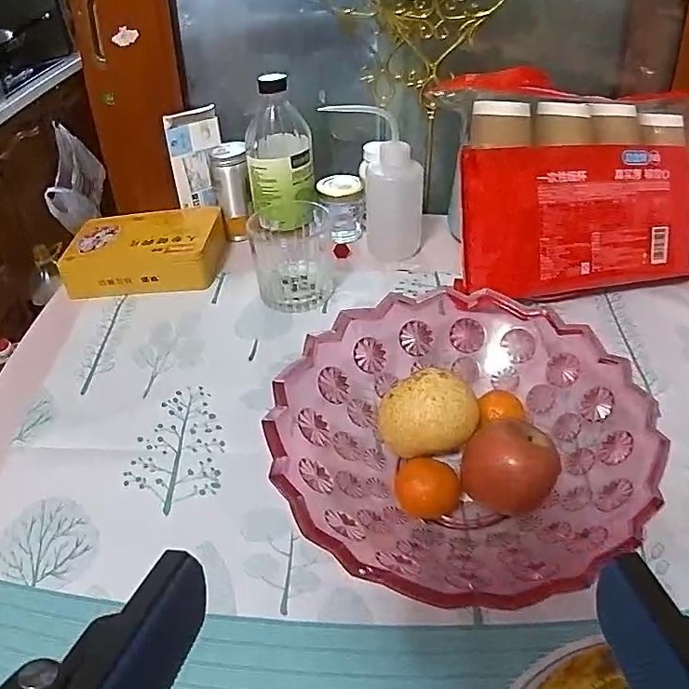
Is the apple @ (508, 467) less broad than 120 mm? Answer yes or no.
Yes.
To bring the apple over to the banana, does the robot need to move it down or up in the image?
down
